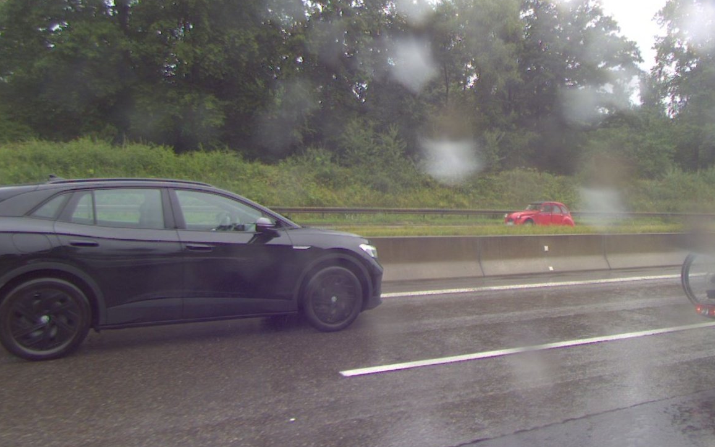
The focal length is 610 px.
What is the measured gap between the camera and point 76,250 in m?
5.84

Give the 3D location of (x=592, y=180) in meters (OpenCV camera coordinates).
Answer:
(20.05, -3.49, 49.90)

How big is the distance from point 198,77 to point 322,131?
11655 mm

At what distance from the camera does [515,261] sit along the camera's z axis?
477 inches

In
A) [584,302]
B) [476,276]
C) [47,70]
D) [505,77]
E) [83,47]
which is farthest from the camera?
[505,77]

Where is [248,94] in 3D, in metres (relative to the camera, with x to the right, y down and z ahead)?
(-7.55, -8.71, 43.56)

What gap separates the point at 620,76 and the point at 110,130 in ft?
140

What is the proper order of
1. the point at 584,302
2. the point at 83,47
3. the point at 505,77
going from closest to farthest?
the point at 584,302, the point at 83,47, the point at 505,77

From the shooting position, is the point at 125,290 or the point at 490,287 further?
the point at 490,287

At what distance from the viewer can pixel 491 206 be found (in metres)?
39.3

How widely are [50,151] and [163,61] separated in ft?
30.2

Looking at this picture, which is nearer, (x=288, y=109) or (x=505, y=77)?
(x=288, y=109)

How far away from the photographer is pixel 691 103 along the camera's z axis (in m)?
67.2

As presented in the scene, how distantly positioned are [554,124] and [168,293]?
58309 mm

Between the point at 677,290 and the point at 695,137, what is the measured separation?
247 feet

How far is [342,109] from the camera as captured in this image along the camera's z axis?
54.9m

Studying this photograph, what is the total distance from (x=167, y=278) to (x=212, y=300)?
493 mm

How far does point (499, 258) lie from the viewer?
12.0 m

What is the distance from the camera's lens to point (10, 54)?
1726 inches

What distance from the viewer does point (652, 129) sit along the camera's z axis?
69.8 m

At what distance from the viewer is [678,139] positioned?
6979 centimetres

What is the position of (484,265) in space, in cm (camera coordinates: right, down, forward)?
(250, 79, 1176)

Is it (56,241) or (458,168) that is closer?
(56,241)
